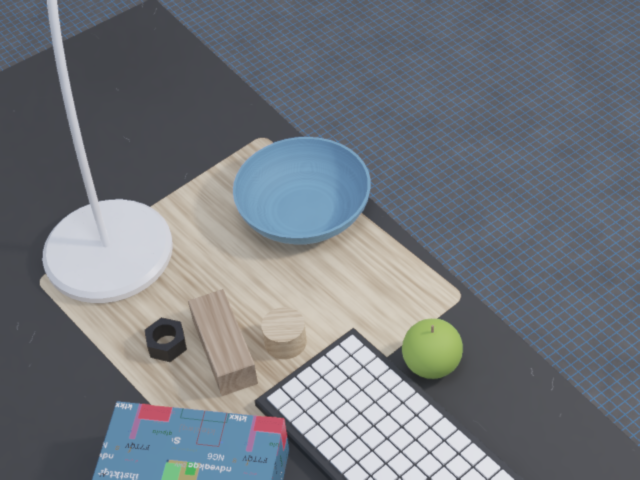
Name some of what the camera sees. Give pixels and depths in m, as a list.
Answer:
- block (223, 342): 1.190 m
- nut (162, 331): 1.237 m

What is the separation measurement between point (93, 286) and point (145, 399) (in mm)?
149

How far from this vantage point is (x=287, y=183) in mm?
1368

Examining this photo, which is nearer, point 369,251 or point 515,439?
point 515,439

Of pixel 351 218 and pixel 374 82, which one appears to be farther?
pixel 374 82

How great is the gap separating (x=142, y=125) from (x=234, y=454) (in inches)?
20.46

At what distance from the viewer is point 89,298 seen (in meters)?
1.268

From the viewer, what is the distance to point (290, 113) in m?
2.414

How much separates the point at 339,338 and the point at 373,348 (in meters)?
0.037

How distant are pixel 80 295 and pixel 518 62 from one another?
1.437 metres

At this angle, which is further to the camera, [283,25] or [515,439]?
[283,25]

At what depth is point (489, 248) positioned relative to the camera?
7.055ft

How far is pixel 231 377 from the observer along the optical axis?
1.173 metres

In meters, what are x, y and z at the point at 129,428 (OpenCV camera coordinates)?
(-0.177, 0.175, 1.107)

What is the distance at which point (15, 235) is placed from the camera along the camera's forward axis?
1351 mm

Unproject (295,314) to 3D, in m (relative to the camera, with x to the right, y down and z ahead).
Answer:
(-0.025, 0.076, 1.214)

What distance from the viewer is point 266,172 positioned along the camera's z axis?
4.470 feet

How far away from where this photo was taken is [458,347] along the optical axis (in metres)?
1.163
